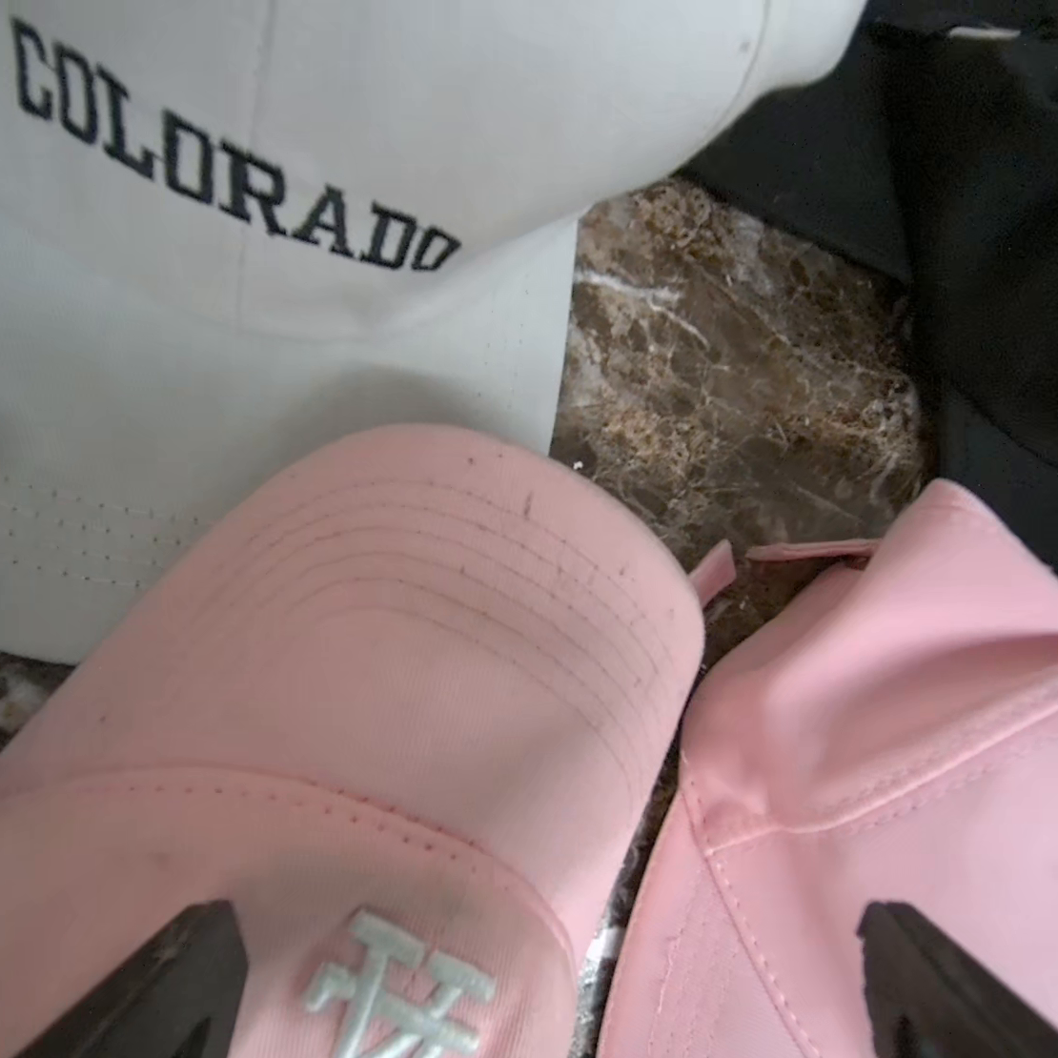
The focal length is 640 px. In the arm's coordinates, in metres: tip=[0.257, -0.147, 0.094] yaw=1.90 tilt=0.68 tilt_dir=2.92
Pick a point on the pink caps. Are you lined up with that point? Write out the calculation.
Pink caps: pixel (331, 692)
Spot straight below the gripper: (424, 797)
Gap right in the image ≈ -0.029 m
Gap up in the image ≈ 0.031 m
Image right, in the arm's axes = (cos(yaw), sin(yaw)) = (cos(1.90), sin(1.90)) = (-0.323, 0.946)
Image up, in the arm's axes = (-sin(yaw), cos(yaw)) = (-0.946, -0.323)
Move = gap right × image right + gap up × image up = -0.029 × (-0.323, 0.946) + 0.031 × (-0.946, -0.323) = (-0.020, -0.037) m
Target = tip + move = (0.257, -0.147) + (-0.020, -0.037) = (0.237, -0.184) m
Distance to move = √((-0.020)² + (-0.037)²) = 0.042 m
Lined up (within 0.02 m)? 0.042 ≥ 0.02, so no
